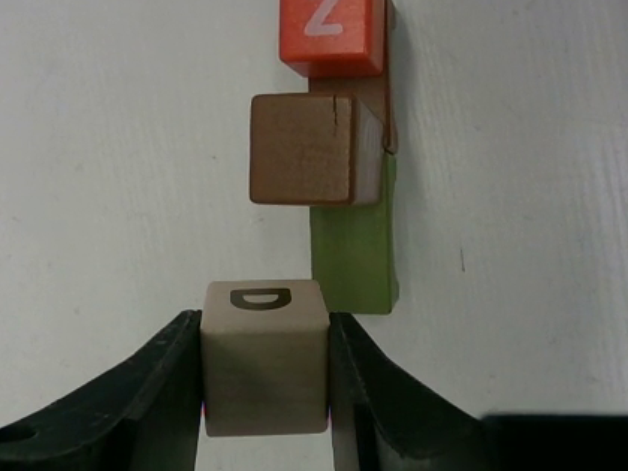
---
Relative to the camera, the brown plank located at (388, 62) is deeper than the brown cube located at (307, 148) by 5.6 cm.
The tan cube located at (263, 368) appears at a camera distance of 12.9 cm.
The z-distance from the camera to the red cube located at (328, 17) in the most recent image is 18.8 cm.
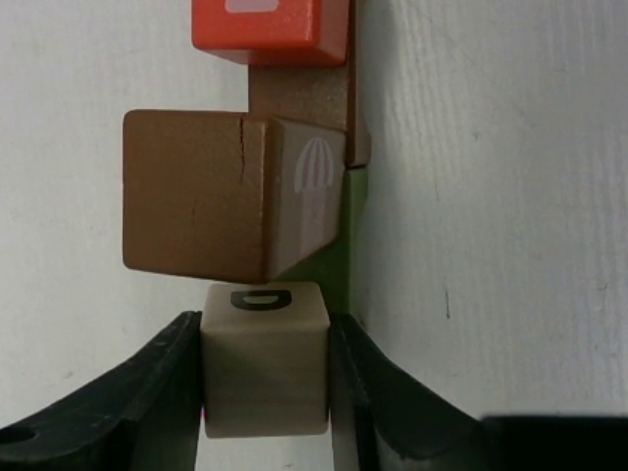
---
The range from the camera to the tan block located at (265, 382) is 12.9 cm.
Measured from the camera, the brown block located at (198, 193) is 10.5 cm away.
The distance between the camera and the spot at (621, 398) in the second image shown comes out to 18.2 cm.
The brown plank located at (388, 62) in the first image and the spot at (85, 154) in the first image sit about 15.3 cm from each other.
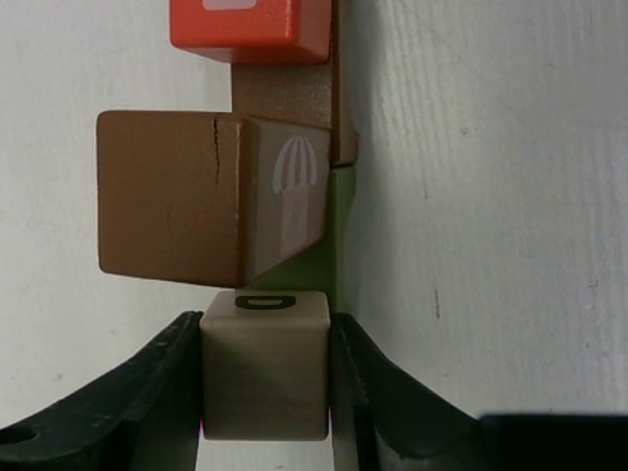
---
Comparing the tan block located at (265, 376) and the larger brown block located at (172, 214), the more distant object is the tan block.
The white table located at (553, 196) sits 17.7 cm from the camera.
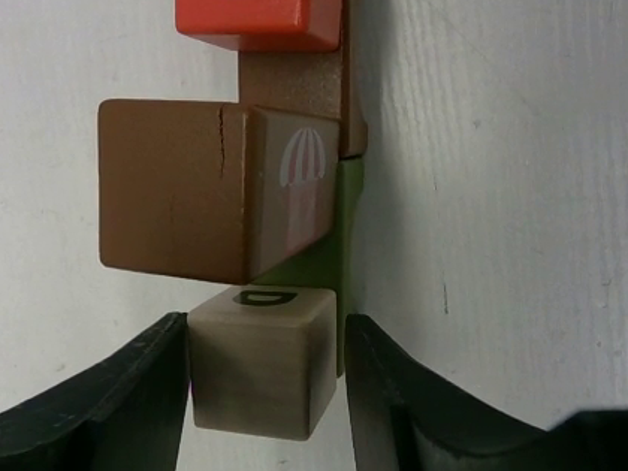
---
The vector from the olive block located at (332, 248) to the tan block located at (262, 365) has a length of 4.2 cm.
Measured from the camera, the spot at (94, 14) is 20.0 cm away.
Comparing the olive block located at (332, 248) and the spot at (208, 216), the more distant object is the olive block located at (332, 248).
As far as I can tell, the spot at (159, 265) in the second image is 10.8 cm from the camera.
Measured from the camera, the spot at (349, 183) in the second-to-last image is 17.7 cm away.
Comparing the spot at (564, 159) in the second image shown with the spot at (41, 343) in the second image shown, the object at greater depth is the spot at (41, 343) in the second image shown.
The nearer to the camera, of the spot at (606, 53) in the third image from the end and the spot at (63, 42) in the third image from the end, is the spot at (606, 53) in the third image from the end.
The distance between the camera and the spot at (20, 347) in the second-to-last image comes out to 23.0 cm.
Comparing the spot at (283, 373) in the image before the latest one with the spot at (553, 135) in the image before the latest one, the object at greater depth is the spot at (553, 135) in the image before the latest one.
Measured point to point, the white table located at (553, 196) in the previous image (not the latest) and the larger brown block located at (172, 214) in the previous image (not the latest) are 12.2 cm apart.
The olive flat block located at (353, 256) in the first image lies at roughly 22.2 cm from the camera.
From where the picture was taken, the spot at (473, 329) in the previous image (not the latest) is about 18.8 cm away.
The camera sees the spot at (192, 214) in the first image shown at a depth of 26.9 cm.
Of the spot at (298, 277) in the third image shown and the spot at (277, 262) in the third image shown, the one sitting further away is the spot at (298, 277) in the third image shown.
